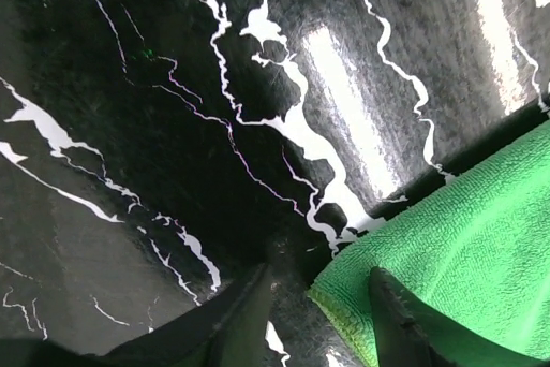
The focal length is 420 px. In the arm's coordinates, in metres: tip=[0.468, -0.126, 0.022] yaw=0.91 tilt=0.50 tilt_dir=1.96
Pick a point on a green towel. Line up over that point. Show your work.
Green towel: pixel (539, 250)
Spot straight below the gripper: (318, 274)
Error right in the picture: about 0.087 m
Error up in the picture: about 0.003 m
Picture right, in the arm's axes = (cos(yaw), sin(yaw)) = (cos(0.91), sin(0.91)) = (0.614, 0.790)
Picture up, in the arm's axes = (-sin(yaw), cos(yaw)) = (-0.790, 0.614)
Move = error right * picture right + error up * picture up = 0.087 * (0.614, 0.790) + 0.003 * (-0.790, 0.614) = (0.051, 0.071) m
Target = tip + move = (0.468, -0.126) + (0.051, 0.071) = (0.519, -0.055) m
Distance to move = sqrt(0.051^2 + 0.071^2) = 0.087 m
Lined up before the move (within 0.02 m)? 0.087 >= 0.02, so no
